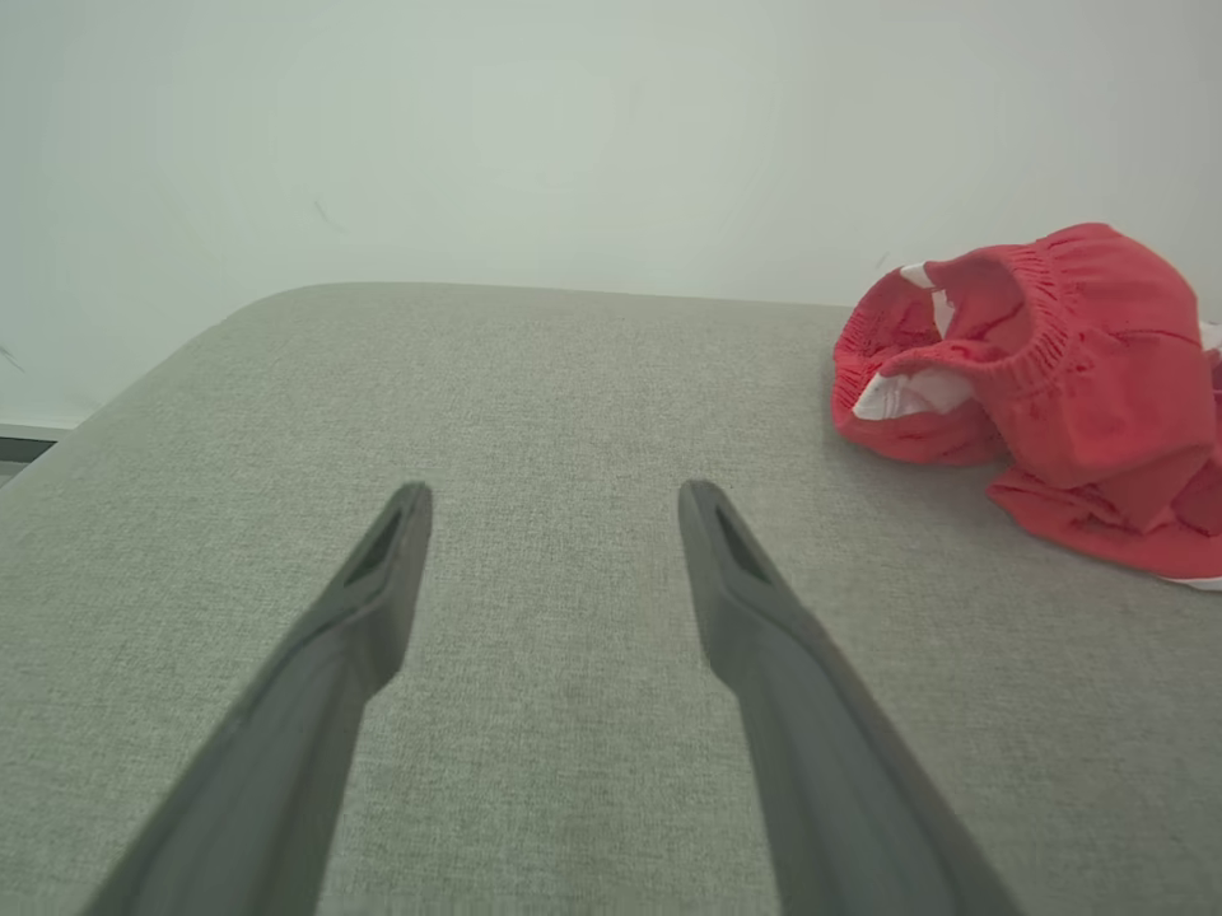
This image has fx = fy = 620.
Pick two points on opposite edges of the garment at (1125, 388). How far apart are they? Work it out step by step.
True span: about 10.6 cm
Edges: (1048, 538), (1182, 279)
Span in the image = sqrt((1182 - 1048)^2 + (538 - 279)^2) = 292 px
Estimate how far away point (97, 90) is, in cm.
59.9
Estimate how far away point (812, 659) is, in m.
0.071
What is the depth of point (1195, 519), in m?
0.237
